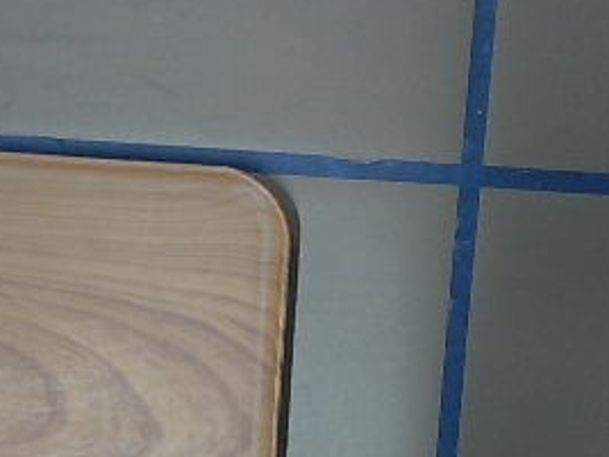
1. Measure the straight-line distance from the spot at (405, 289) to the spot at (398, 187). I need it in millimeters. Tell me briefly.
Close to 48 millimetres.
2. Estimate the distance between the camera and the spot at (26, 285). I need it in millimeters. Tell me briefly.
Somewhere near 510 millimetres.
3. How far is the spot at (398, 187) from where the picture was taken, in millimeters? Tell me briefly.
Depth: 497 millimetres.
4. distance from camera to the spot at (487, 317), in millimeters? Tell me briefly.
That's 498 millimetres.
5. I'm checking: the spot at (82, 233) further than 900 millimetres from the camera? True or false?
false
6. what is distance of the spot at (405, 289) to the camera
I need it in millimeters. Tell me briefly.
499 millimetres.
